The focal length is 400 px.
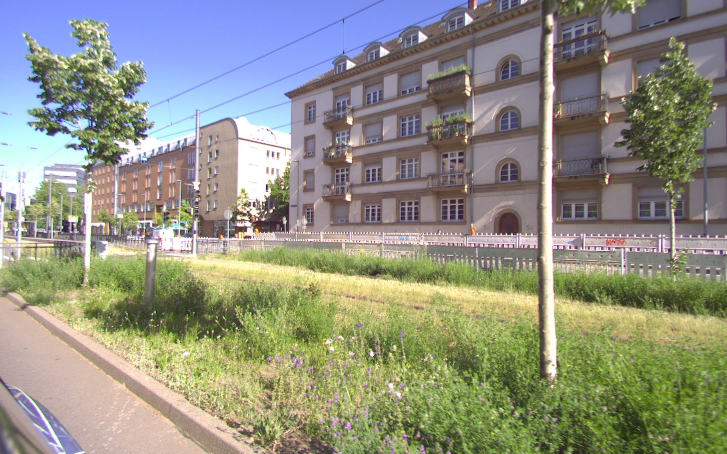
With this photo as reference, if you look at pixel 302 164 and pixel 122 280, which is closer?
pixel 122 280

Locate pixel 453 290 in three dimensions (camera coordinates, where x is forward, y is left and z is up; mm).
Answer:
(10700, -2404, -1637)

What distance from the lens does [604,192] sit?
69.5ft

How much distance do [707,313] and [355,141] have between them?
2794 centimetres

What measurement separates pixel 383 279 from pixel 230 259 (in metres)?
11.7

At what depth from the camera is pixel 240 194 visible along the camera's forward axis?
54.4 metres

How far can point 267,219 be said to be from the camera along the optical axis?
65134 millimetres

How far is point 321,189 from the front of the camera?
3619 cm

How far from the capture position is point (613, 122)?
20991mm

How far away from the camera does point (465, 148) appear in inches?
1048

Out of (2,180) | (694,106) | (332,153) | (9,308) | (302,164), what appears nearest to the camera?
(9,308)

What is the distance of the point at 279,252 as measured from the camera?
1978 cm

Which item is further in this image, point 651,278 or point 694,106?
point 694,106

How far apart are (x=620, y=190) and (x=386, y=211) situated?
610 inches

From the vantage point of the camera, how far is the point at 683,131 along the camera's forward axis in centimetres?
1011

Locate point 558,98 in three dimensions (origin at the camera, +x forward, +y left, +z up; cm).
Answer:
(242, -118, 76)

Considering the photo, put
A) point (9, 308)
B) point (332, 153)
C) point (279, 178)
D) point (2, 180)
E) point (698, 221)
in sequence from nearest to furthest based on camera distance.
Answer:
point (9, 308), point (2, 180), point (698, 221), point (332, 153), point (279, 178)

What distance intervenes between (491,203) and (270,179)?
47.0 meters

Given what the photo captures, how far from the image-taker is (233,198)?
61.6 m

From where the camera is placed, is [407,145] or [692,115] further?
[407,145]

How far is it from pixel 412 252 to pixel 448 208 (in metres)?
12.5

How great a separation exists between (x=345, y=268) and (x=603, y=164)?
50.9 ft

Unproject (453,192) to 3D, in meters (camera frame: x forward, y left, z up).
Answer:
(27.14, -6.13, 2.31)
